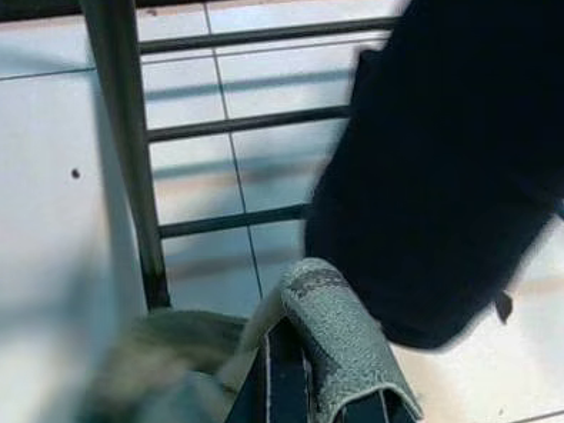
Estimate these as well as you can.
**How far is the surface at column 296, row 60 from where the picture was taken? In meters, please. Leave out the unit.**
0.81

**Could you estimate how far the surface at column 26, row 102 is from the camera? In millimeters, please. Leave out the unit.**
735

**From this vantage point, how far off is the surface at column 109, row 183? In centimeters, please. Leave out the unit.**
71

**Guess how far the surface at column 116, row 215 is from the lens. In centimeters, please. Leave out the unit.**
70

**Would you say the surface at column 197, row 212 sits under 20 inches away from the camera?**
No.

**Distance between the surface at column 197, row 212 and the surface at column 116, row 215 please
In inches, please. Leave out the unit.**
4

